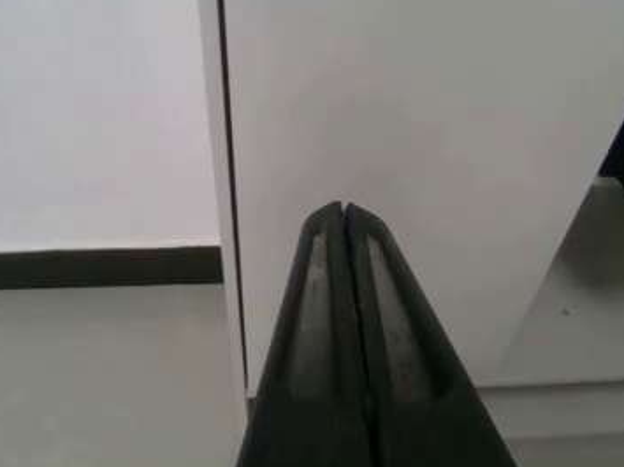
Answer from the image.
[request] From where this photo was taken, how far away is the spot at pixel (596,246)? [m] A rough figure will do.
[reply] 0.58m.
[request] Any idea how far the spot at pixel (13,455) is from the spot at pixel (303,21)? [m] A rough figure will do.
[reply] 0.50m.
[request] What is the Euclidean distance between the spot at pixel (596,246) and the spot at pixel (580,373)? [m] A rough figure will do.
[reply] 0.15m.
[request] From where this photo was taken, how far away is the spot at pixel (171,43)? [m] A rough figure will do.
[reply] 0.48m.
